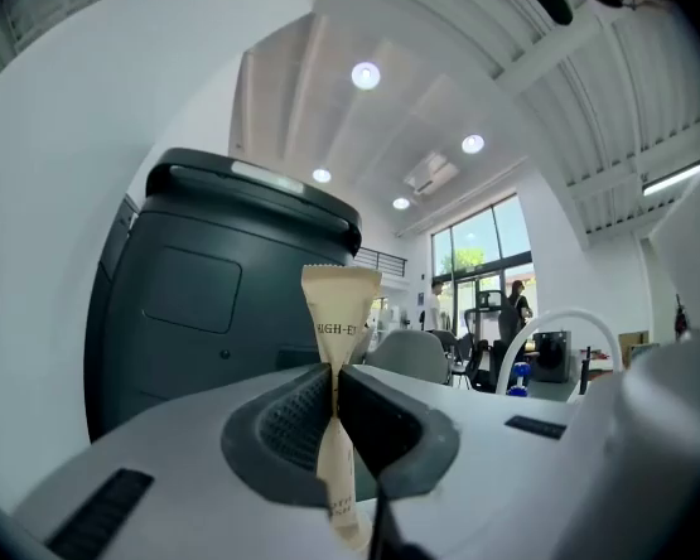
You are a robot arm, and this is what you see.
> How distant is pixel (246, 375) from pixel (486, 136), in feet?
about 18.8 feet
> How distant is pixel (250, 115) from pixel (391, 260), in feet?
about 20.2 feet
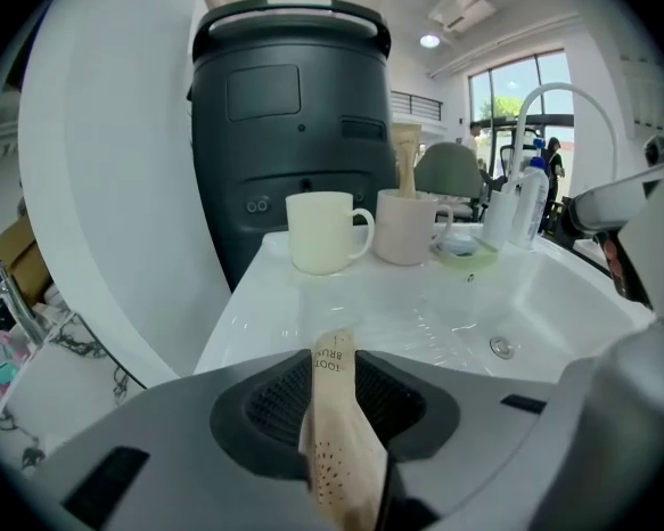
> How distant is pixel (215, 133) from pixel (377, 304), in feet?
about 1.5 feet
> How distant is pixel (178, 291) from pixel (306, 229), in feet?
about 0.7 feet
